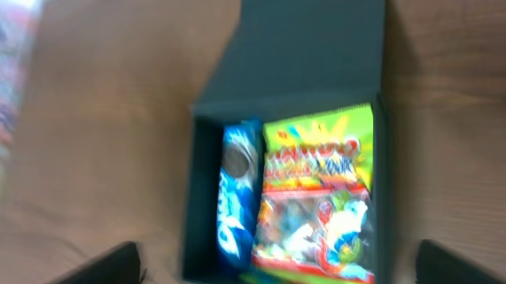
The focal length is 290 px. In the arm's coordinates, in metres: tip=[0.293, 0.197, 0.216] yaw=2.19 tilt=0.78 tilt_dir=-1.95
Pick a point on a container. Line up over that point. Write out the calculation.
Container: pixel (302, 44)
Going straight down, the gripper lands at: (369, 237)
Gap right in the image ~ -0.058 m
Gap up in the image ~ 0.199 m
Image right, in the arm's axes = (cos(yaw), sin(yaw)) = (cos(2.19), sin(2.19)) = (-0.580, 0.814)
Image up, in the arm's axes = (-sin(yaw), cos(yaw)) = (-0.814, -0.580)
Move = gap right * image right + gap up * image up = -0.058 * (-0.580, 0.814) + 0.199 * (-0.814, -0.580) = (-0.128, -0.163) m
New position = tip + move = (0.293, 0.197) + (-0.128, -0.163) = (0.165, 0.034) m
Distance to move = sqrt((-0.128)**2 + (-0.163)**2) = 0.207 m
Lined up before the move (within 0.02 m)? 0.207 >= 0.02, so no
